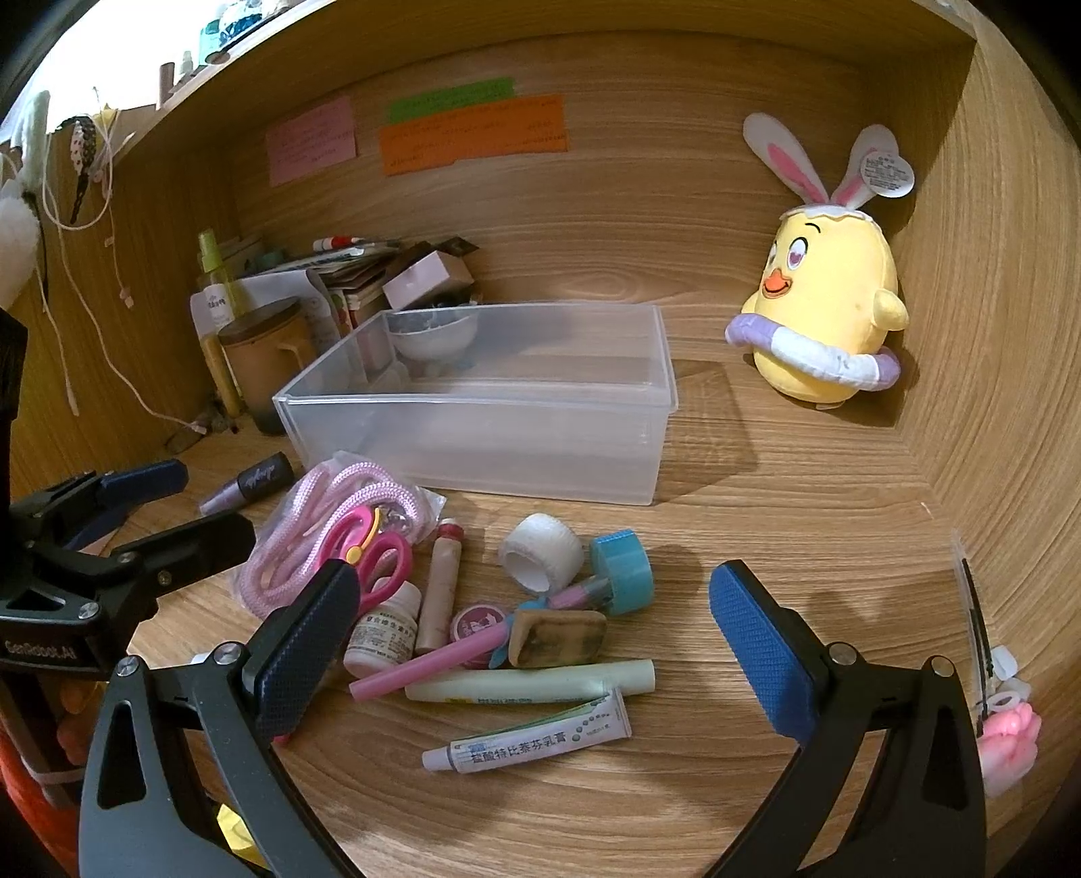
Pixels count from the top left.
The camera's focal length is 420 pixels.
Cropping in from just one edge, from which edge, bottom or top, would the yellow chick plush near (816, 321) survive longer than the white roll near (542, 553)? bottom
To keep a tool well away from the white roll, on which side of the yellow chick plush should it wait, right or left in the image? right
Which way should a wrist camera swing, right or left, to re-center its view from the yellow chick plush to the white roll? left
